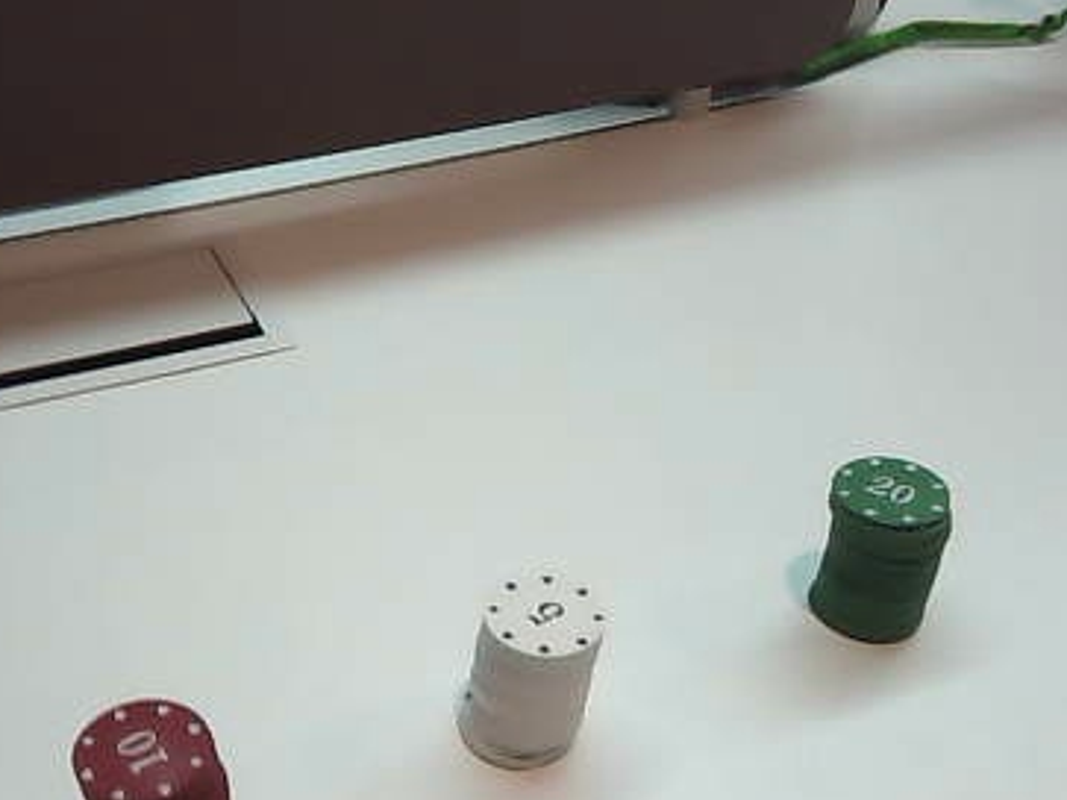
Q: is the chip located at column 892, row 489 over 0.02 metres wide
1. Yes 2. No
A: 1. Yes
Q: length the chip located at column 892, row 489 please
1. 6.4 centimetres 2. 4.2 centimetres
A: 1. 6.4 centimetres
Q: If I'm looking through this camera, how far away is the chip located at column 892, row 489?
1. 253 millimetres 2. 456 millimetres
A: 2. 456 millimetres
